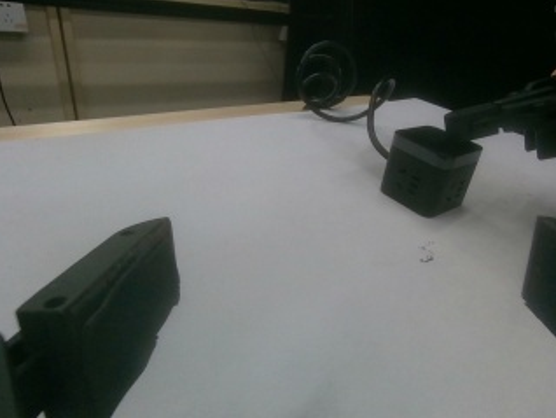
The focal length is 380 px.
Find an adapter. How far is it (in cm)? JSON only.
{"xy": [432, 160], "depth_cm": 29.7}
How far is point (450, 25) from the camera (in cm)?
93.4
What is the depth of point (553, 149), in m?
0.298
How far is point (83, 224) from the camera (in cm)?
24.2
